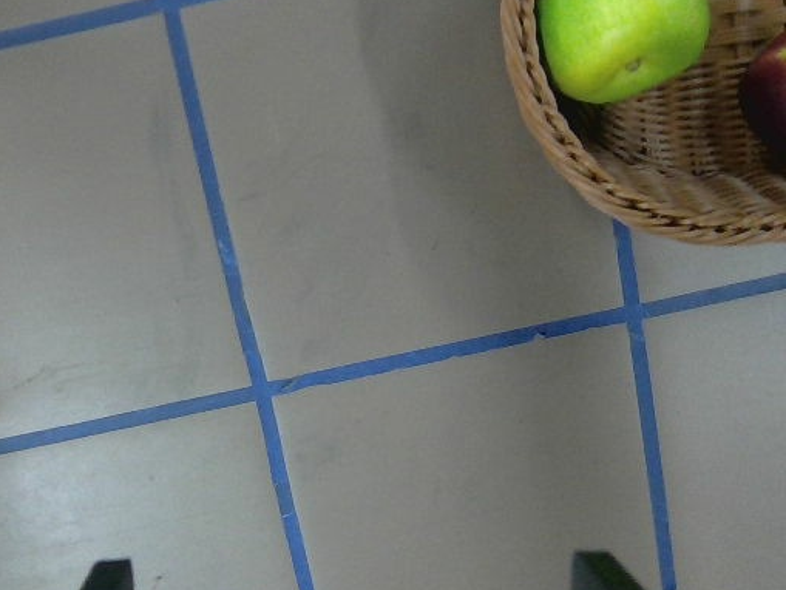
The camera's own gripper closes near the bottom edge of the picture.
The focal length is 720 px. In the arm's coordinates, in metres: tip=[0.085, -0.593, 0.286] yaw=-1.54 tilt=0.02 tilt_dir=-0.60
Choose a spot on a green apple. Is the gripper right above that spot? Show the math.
Green apple: pixel (619, 16)
Spot straight below the gripper: (311, 361)
Gap right in the picture ≈ 0.149 m
Gap up in the picture ≈ 0.179 m
Picture right, in the arm's axes = (cos(yaw), sin(yaw)) = (cos(-1.54), sin(-1.54)) = (0.031, -1.000)
Picture up, in the arm's axes = (-sin(yaw), cos(yaw)) = (1.000, 0.031)
Move = gap right * picture right + gap up * picture up = 0.149 * (0.031, -1.000) + 0.179 * (1.000, 0.031) = (0.184, -0.143) m
New position = tip + move = (0.085, -0.593) + (0.184, -0.143) = (0.269, -0.736) m
Length of the move = sqrt(0.184^2 + (-0.143)^2) = 0.233 m
Lined up (within 0.02 m)? 0.233 >= 0.02, so no
